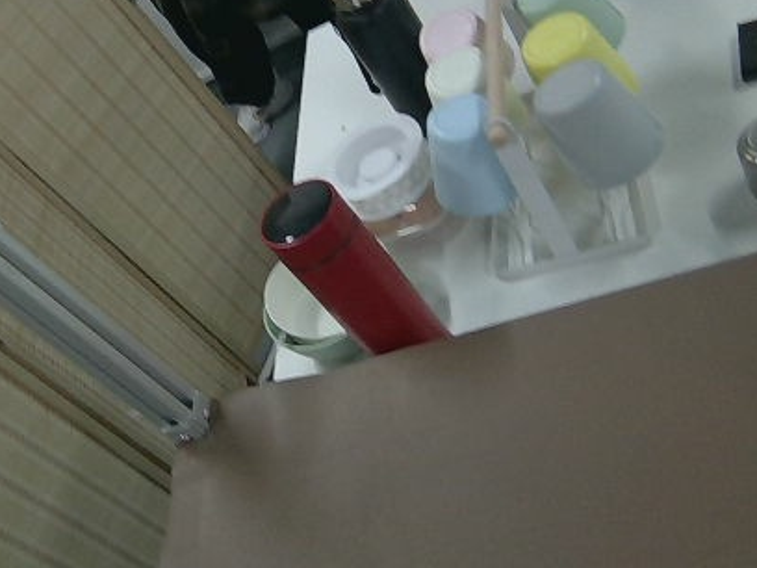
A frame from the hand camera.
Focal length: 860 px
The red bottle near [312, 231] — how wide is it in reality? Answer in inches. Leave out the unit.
2.6
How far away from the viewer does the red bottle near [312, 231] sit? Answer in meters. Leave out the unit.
0.647
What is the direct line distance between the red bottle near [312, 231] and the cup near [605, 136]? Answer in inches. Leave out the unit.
10.3
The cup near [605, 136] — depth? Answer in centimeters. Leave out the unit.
70.6
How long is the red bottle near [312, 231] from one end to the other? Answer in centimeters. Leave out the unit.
16.3
